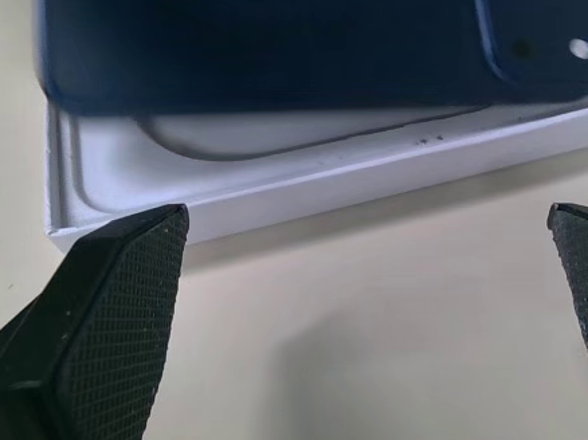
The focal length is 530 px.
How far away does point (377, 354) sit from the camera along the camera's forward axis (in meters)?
0.137

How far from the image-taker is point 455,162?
0.157 meters

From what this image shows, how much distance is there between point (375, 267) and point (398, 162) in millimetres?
30

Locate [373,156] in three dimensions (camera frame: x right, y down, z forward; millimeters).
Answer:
(25, -20, 166)

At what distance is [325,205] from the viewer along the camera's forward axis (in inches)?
6.22

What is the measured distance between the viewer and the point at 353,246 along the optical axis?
0.505 ft

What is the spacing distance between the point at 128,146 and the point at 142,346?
0.339 ft

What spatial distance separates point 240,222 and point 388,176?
0.045m

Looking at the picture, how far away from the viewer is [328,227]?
6.20 inches

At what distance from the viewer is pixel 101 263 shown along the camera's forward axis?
0.237ft

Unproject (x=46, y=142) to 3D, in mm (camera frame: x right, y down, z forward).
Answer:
(-76, -24, 165)

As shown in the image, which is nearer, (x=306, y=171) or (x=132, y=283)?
(x=132, y=283)

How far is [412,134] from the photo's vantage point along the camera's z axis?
16.9 cm

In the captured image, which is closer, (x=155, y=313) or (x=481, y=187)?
(x=155, y=313)

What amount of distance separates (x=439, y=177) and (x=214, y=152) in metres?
0.071

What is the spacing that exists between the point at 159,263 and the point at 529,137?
12.0cm

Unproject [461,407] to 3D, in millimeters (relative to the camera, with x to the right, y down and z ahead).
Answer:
(40, 45, 128)

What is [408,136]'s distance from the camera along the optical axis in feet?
0.555

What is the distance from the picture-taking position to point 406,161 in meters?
0.150

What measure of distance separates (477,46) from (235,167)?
0.084 m
